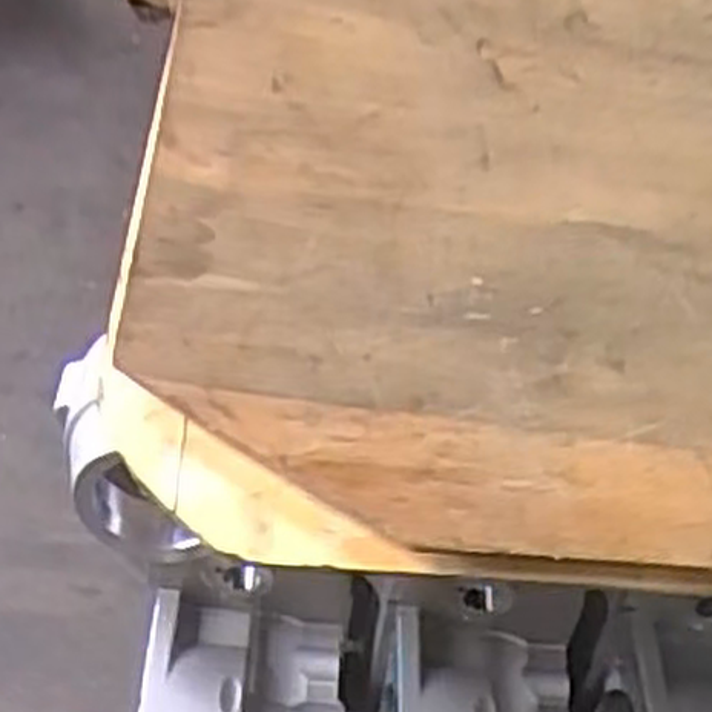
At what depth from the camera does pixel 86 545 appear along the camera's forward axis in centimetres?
118.4

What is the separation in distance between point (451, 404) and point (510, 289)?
116 millimetres

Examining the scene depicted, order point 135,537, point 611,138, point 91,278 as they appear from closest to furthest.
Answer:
point 135,537, point 611,138, point 91,278

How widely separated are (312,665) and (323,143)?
36.4cm

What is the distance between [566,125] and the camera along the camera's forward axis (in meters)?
0.906

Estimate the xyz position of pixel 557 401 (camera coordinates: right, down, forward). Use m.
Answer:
(0.114, 0.027, 0.682)

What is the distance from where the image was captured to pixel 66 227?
5.111 ft

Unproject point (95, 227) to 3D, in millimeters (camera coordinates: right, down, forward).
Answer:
(-332, -160, 1534)

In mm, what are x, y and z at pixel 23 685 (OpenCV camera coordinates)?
(-311, 307, 1072)

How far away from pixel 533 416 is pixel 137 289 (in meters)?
0.252

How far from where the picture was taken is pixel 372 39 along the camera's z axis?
96.3 cm

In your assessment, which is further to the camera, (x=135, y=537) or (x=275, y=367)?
(x=135, y=537)

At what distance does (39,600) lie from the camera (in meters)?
1.132

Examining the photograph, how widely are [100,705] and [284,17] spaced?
2.036ft

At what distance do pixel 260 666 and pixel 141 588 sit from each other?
387 millimetres

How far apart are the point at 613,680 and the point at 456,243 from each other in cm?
31.5

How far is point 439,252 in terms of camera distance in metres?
0.780

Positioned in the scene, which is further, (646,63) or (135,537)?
(646,63)

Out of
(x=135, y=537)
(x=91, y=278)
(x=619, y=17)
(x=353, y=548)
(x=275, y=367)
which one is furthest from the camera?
(x=91, y=278)

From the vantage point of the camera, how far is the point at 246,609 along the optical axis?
2.603ft

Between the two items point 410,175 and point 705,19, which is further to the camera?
point 705,19

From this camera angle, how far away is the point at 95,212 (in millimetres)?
1539

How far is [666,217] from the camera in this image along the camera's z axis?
0.829 meters
